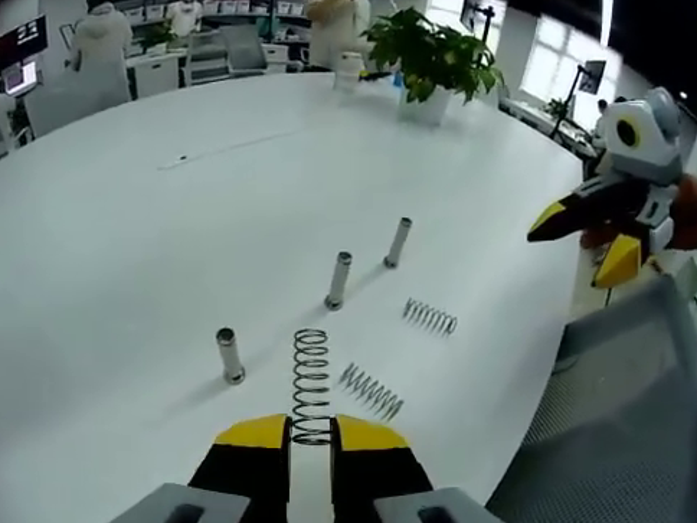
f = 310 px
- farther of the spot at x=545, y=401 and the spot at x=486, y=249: The spot at x=486, y=249.
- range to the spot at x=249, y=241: 31.6 centimetres.
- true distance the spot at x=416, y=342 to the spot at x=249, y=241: 20.1 centimetres.
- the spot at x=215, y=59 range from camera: 222.8 centimetres.
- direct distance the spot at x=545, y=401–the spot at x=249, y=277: 34.1 centimetres.
